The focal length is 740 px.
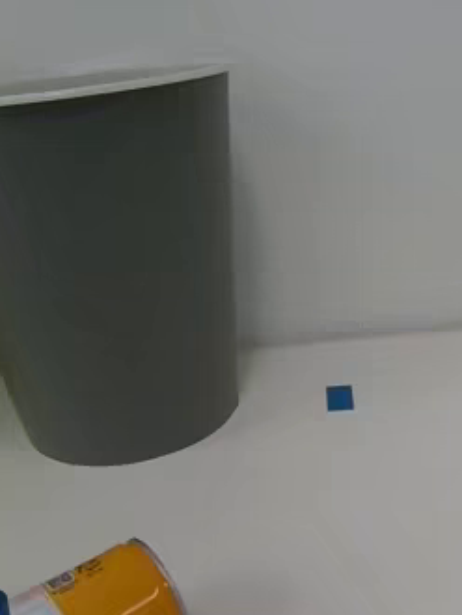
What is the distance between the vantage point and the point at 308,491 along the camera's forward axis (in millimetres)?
426

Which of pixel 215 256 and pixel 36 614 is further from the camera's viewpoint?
pixel 215 256

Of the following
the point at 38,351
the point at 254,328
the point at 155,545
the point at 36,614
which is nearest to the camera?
the point at 36,614

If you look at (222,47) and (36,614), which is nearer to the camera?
(36,614)

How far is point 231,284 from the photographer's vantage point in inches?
20.18

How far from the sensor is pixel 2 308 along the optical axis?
44.5 cm

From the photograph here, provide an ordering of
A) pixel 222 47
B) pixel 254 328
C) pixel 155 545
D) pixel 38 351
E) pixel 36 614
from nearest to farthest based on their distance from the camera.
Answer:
pixel 36 614, pixel 155 545, pixel 38 351, pixel 222 47, pixel 254 328

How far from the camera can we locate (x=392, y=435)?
1.557 feet

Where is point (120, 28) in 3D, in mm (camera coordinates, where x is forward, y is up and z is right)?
(553, 197, -78)

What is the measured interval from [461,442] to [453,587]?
0.446 ft

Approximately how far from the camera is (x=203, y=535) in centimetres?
40.0

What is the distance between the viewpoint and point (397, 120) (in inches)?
22.19

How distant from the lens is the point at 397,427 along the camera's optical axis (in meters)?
0.481

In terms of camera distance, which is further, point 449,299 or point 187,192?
point 449,299

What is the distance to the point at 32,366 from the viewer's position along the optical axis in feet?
1.506

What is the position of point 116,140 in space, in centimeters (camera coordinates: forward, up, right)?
(39.7, 8.5, -5.9)

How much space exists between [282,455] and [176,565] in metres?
0.117

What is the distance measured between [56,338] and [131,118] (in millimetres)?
135

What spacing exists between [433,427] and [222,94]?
0.814 ft

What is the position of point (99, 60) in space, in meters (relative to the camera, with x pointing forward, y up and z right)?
(0.563, 0.178, -0.095)

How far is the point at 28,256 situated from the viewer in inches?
16.50

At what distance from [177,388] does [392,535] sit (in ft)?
0.555

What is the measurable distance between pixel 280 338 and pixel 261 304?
0.114ft
